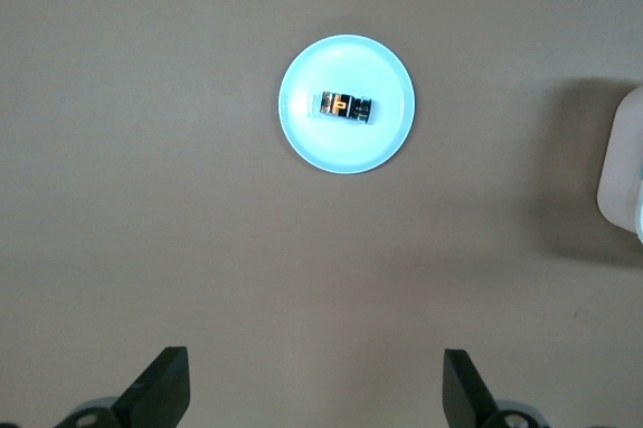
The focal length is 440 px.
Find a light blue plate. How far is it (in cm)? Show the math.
Position in the image: (353, 65)
Edges: (346, 35), (346, 173)
Size in pixels = 173 - 35 = 138 px
Physical size ≈ 18.7 cm
Distance from the camera = focal length × physical size / size in pixels = 440 × 18.7 / 138 = 59.6 cm
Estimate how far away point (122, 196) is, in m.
0.64
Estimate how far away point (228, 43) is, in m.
0.60
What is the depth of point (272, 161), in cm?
62.4
